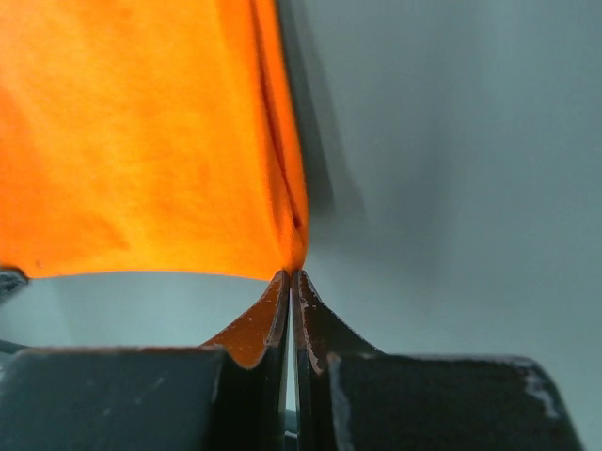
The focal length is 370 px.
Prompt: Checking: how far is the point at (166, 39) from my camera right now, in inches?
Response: Estimated at 6.1 in.

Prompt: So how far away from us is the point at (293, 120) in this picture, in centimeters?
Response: Roughly 14.3 cm.

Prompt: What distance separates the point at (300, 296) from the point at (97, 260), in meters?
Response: 0.160 m or so.

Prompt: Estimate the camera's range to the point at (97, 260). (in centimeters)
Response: Roughly 21.7 cm.

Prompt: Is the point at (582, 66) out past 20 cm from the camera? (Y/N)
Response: N.

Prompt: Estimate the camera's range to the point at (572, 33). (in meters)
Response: 0.107 m.

